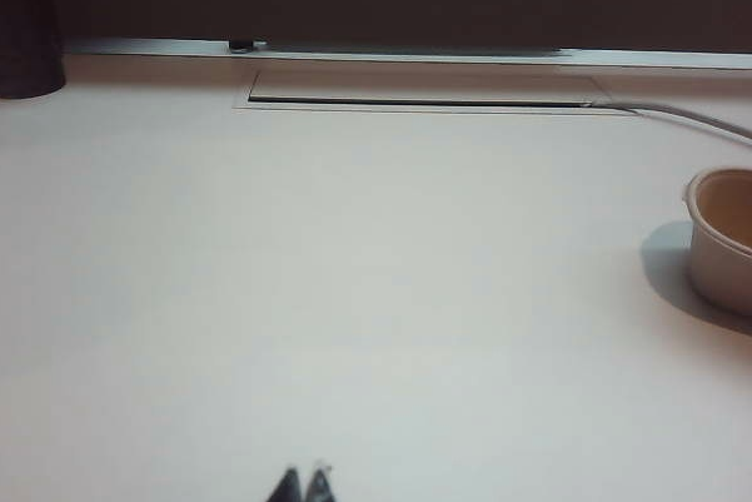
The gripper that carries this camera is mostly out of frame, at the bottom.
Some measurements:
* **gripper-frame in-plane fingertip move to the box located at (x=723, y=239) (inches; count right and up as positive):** (8, -2)
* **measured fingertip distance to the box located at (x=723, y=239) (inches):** 11
